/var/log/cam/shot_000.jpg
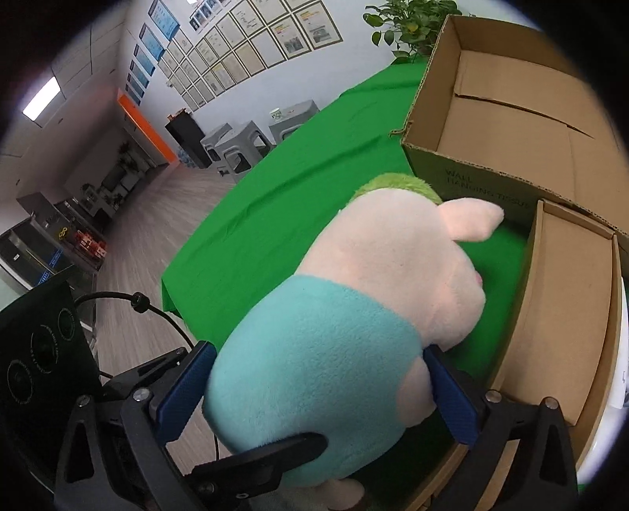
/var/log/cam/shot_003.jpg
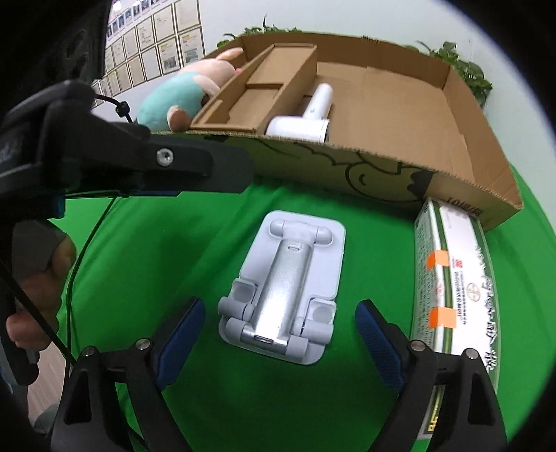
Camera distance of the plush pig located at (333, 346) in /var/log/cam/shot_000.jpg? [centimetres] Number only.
7.9
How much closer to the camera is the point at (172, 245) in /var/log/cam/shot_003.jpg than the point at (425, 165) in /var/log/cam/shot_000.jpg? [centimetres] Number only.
3.3
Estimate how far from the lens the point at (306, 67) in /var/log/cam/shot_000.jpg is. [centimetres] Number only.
120.9
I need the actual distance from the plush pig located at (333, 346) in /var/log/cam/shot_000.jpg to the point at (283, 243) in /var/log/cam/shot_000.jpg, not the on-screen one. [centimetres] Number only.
22.9
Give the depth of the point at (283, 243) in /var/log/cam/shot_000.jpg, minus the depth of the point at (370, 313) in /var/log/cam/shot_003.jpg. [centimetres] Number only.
20.0
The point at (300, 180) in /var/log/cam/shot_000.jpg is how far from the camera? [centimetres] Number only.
36.0
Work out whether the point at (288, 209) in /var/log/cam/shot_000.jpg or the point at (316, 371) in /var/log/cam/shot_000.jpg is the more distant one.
point at (288, 209) in /var/log/cam/shot_000.jpg
